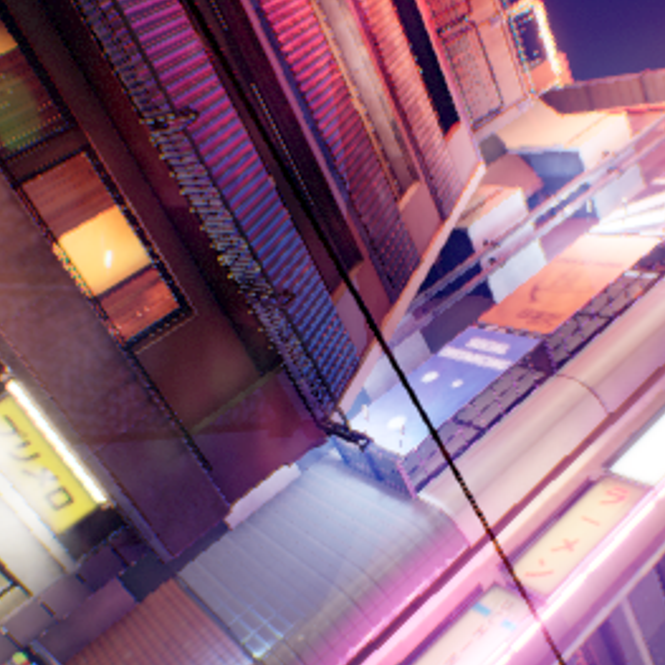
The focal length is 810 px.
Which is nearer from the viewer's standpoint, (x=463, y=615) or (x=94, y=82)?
(x=94, y=82)

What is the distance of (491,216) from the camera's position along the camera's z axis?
70.5ft

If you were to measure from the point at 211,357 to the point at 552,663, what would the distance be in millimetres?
10544

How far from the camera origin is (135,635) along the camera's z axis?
1692 cm

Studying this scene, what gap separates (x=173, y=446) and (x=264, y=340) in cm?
213

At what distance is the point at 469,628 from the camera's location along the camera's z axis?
15.1m

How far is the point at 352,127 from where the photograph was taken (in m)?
15.7

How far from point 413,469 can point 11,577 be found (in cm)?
841

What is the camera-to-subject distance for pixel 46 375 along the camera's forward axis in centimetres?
1069

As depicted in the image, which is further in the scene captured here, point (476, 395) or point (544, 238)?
point (544, 238)

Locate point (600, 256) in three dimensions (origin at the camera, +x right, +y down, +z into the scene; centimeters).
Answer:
(690, -190, 2025)

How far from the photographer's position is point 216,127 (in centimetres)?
1215

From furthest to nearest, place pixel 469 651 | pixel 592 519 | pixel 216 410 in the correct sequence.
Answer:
1. pixel 592 519
2. pixel 469 651
3. pixel 216 410

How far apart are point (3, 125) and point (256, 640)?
959 centimetres

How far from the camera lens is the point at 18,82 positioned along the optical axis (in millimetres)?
11785

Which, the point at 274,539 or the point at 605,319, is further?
the point at 605,319

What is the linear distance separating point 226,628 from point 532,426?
7529 millimetres

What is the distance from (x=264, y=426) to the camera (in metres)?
12.4

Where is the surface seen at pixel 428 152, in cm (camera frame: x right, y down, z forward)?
(225, -398, 1854)

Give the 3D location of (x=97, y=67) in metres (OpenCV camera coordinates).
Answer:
(-2.98, -3.39, 11.32)

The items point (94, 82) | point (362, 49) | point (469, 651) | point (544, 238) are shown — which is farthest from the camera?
point (544, 238)

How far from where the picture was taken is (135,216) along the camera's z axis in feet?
41.0

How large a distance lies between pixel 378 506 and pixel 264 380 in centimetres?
571
